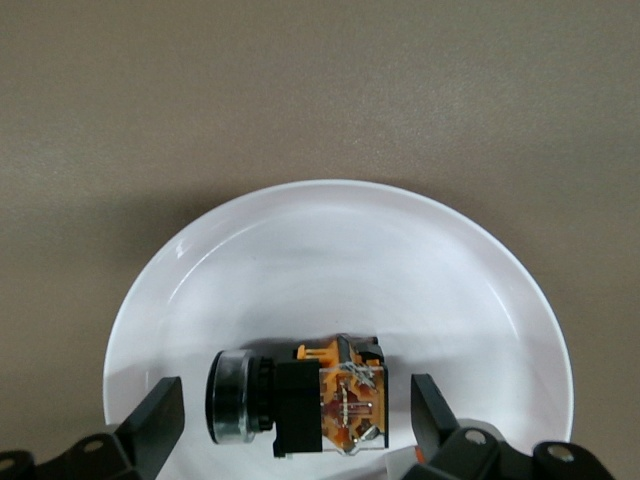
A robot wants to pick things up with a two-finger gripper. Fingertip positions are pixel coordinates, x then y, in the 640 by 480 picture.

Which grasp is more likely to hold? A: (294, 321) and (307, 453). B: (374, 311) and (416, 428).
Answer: A

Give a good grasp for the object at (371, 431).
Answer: [[262, 451], [348, 309]]

